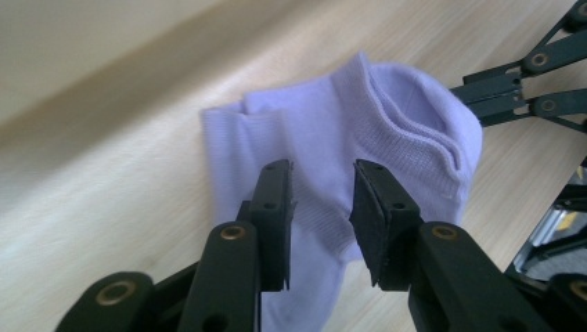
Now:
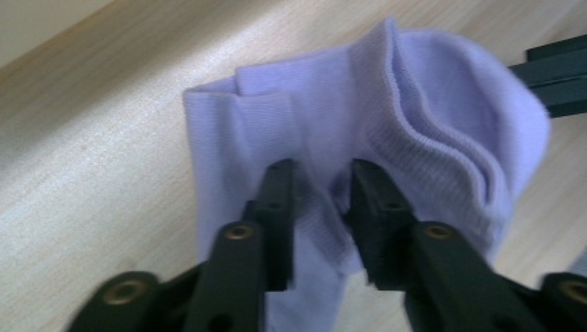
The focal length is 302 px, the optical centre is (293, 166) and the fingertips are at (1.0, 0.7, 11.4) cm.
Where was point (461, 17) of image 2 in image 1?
[414, 54]
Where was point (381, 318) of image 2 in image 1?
[368, 305]
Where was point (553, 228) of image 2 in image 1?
[500, 223]
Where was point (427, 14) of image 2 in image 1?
[388, 52]
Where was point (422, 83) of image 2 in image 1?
[392, 99]
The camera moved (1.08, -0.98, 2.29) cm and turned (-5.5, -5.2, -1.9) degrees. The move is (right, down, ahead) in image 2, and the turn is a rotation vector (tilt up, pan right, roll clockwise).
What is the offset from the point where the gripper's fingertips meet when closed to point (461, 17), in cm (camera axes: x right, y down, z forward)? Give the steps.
Match in image 1: (414, 54)
Lens distortion: small
Corrected for the turn = (414, 54) rotated by (5.5, 5.2, 1.9) degrees = (458, 19)
Disparity in x = 458 - 461 = -3 px, too small to triangulate
Depth by eye: about 13.1 cm
Right of the camera: about 7.4 cm
Down from the camera: about -6.6 cm
Offset = (right, down, depth) - fingertips = (7.4, -6.6, 13.1) - (1.0, 0.7, 11.4) = (6.4, -7.3, 1.7) cm
Between the fingers? no
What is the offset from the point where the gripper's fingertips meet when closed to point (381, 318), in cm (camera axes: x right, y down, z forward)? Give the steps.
Match in image 1: (368, 305)
Lens distortion: small
Corrected for the turn = (368, 305) rotated by (5.5, 5.2, 1.9) degrees = (390, 277)
Disparity in y = 277 - 318 = -41 px
Pixels from centre = 277 - 166 = 111 px
Depth = (focal length * move down - pixels from centre * move ahead) / disparity = (302 * (-0.98) - 111 * 2.29) / (-41) = (-295.96 - 254.19) / (-41) = -550.15 / (-41) = 13.4 cm
Right of the camera = (x - centre x) * depth / focal length = (381 - 293) * 13.4 / 302 = 3.9 cm
Down from the camera = (y - centre y) * depth / focal length = (318 - 166) * 13.4 / 302 = 6.7 cm
Offset = (right, down, depth) - fingertips = (3.9, 6.7, 13.4) - (1.0, 0.7, 11.4) = (2.9, 6.0, 2.0) cm
Between the fingers? no
